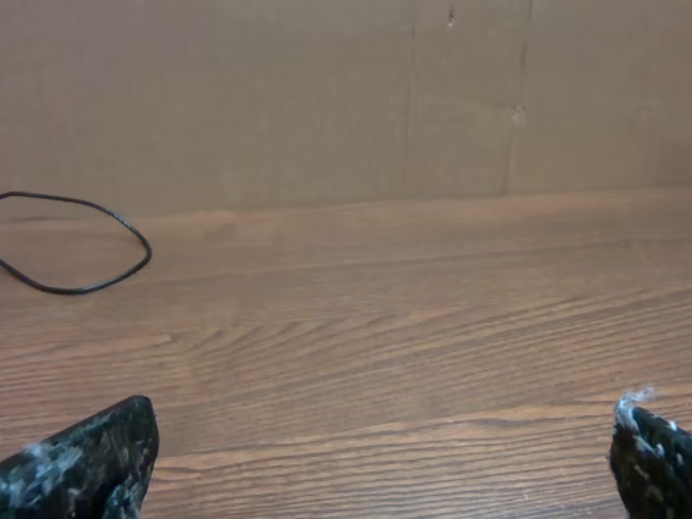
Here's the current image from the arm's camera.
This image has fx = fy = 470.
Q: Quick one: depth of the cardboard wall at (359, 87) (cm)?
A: 56.5cm
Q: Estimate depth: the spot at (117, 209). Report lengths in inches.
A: 24.0in
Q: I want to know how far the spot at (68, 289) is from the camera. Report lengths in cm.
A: 46.7cm
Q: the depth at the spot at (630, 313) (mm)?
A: 397mm
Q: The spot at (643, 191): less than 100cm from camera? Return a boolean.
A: true
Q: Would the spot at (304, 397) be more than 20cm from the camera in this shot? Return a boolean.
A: true
